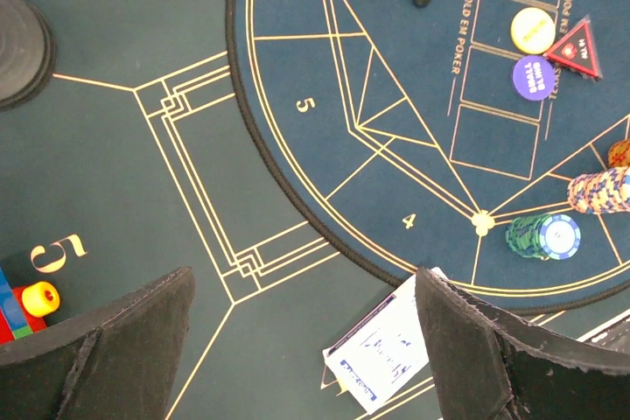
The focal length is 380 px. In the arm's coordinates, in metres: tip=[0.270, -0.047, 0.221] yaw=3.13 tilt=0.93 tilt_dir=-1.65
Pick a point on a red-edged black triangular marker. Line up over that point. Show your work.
Red-edged black triangular marker: pixel (572, 52)
Spot straight below the gripper: (293, 257)
Error right in the image ≈ 0.289 m
Error up in the image ≈ 0.212 m
Image right, in the arm's axes = (cos(yaw), sin(yaw)) = (cos(3.13), sin(3.13)) = (-1.000, 0.012)
Image up, in the arm's axes = (-sin(yaw), cos(yaw)) = (-0.012, -1.000)
Move = error right × image right + error up × image up = 0.289 × (-1.000, 0.012) + 0.212 × (-0.012, -1.000) = (-0.292, -0.209) m
New position = tip + move = (0.270, -0.047) + (-0.292, -0.209) = (-0.022, -0.256) m
Distance to move = √((-0.292)² + (-0.209)²) = 0.359 m
Already lined up (within 0.02 m)? 0.359 ≥ 0.02, so no
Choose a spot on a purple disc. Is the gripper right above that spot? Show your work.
Purple disc: pixel (533, 73)
Spot straight below the gripper: (293, 257)
Error right in the image ≈ 0.246 m
Error up in the image ≈ 0.188 m
Image right, in the arm's axes = (cos(yaw), sin(yaw)) = (cos(3.13), sin(3.13)) = (-1.000, 0.012)
Image up, in the arm's axes = (-sin(yaw), cos(yaw)) = (-0.012, -1.000)
Move = error right × image right + error up × image up = 0.246 × (-1.000, 0.012) + 0.188 × (-0.012, -1.000) = (-0.248, -0.185) m
New position = tip + move = (0.270, -0.047) + (-0.248, -0.185) = (0.022, -0.232) m
Distance to move = √((-0.248)² + (-0.185)²) = 0.309 m
Lined up (within 0.02 m)? 0.309 ≥ 0.02, so no
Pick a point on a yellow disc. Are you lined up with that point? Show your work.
Yellow disc: pixel (533, 25)
Spot straight below the gripper: (293, 257)
Error right in the image ≈ 0.247 m
Error up in the image ≈ 0.240 m
Image right, in the arm's axes = (cos(yaw), sin(yaw)) = (cos(3.13), sin(3.13)) = (-1.000, 0.012)
Image up, in the arm's axes = (-sin(yaw), cos(yaw)) = (-0.012, -1.000)
Move = error right × image right + error up × image up = 0.247 × (-1.000, 0.012) + 0.240 × (-0.012, -1.000) = (-0.250, -0.237) m
New position = tip + move = (0.270, -0.047) + (-0.250, -0.237) = (0.020, -0.284) m
Distance to move = √((-0.250)² + (-0.237)²) = 0.344 m
Lined up (within 0.02 m)? 0.344 ≥ 0.02, so no
